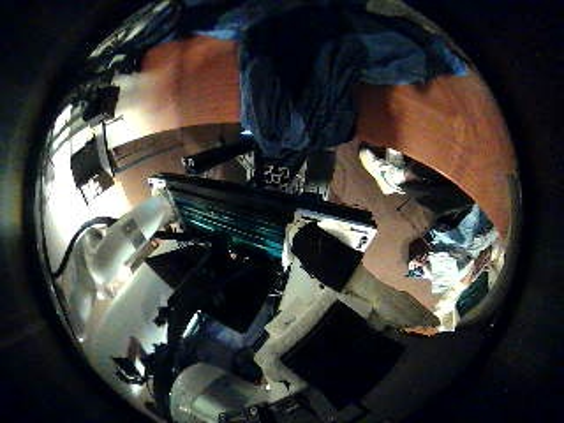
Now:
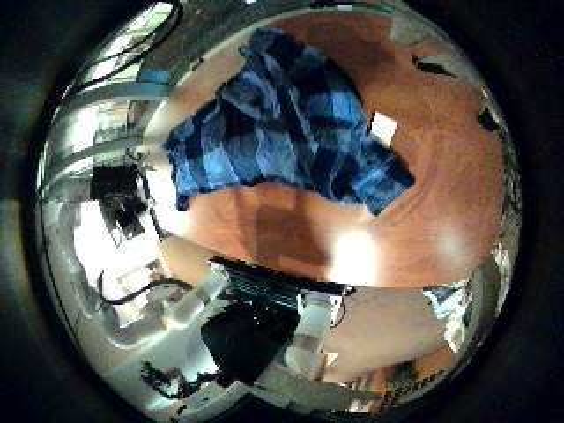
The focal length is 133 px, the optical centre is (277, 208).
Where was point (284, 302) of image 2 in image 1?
[257, 241]
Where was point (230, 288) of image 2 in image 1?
[176, 221]
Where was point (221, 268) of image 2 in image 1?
[162, 186]
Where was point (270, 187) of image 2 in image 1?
out of view
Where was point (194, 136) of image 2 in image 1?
out of view
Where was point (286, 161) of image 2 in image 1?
out of view
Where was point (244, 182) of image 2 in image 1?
out of view
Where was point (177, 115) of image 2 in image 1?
out of view
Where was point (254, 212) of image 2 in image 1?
out of view
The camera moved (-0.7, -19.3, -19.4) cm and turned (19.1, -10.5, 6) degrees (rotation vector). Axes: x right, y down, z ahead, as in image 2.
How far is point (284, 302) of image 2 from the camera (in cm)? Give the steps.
Match in image 1: (257, 241)
Lens distortion: too large to triangulate
Depth by eye ≈ 43.9 cm
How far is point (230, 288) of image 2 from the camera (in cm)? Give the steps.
Match in image 1: (176, 221)
Lens distortion: too large to triangulate
Depth by eye ≈ 57.3 cm
